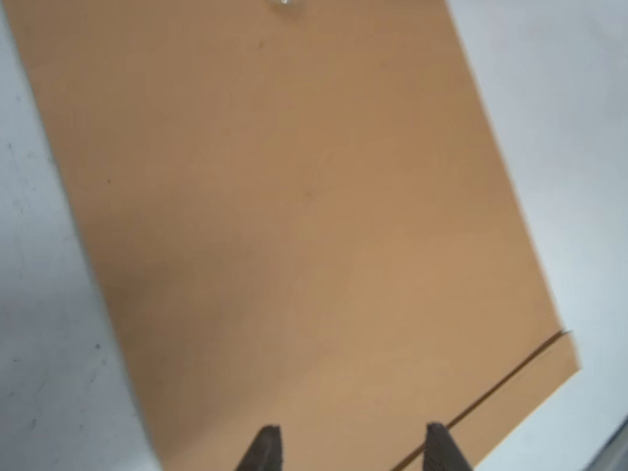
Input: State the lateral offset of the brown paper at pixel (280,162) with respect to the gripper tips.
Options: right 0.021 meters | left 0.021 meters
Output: left 0.021 meters
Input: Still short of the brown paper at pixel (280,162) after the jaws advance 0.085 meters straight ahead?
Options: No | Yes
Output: Yes
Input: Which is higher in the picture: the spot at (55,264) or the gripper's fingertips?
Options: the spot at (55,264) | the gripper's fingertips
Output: the spot at (55,264)
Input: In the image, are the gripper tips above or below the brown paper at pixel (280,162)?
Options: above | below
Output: below
